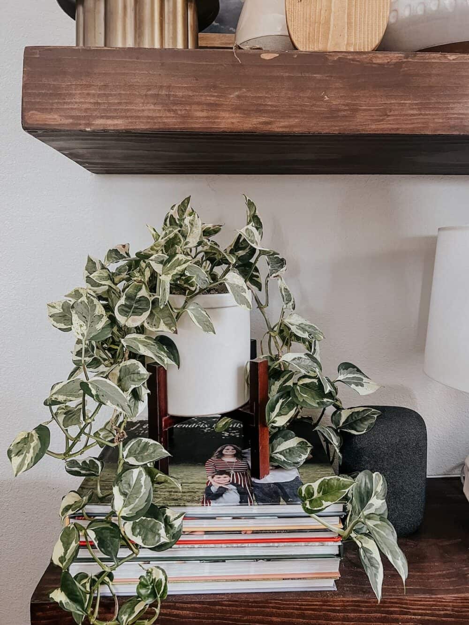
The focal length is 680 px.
### the wooden plant stand near x=241, y=415 how wide
Report lengths in mm. Roughly is fine. Just the number.
144

### What's your best estimate of how long the white ceramic planter near x=210, y=360 is (mm)? Roughly is fine. Just the number.
149

### How much jaw opening does the black fabric speaker near x=394, y=462 require (mm)? Roughly is fine. Just the number.
113

### Compare the depth of the black fabric speaker near x=394, y=462 and the green and white leaf near x=388, y=542. Which is farther?
black fabric speaker

### Give me the longest visible dimension of the green and white leaf near x=388, y=542. Report lengths in mm. Roughly is fine. Just the number.
87

### What depth would a depth sensor at the camera report for the stack of books near x=229, y=521 (mm)? Roughly is fine. Just the number.
779

### What's the end-to-end length of the stack of books near x=229, y=521 (mm)? Roughly is fine. Just the number.
305

